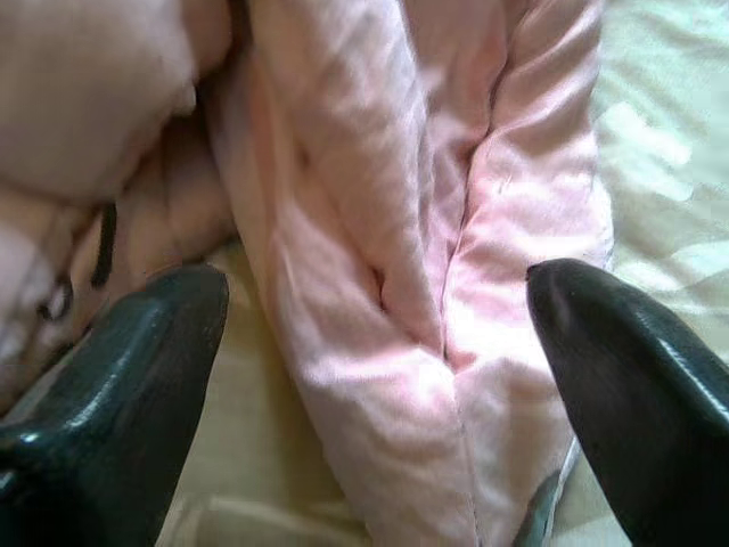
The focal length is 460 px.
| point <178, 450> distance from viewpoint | 75 mm |
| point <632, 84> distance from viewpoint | 160 mm |
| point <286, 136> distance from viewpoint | 104 mm |
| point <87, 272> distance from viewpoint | 110 mm |
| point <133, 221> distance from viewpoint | 114 mm |
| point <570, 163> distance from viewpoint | 137 mm |
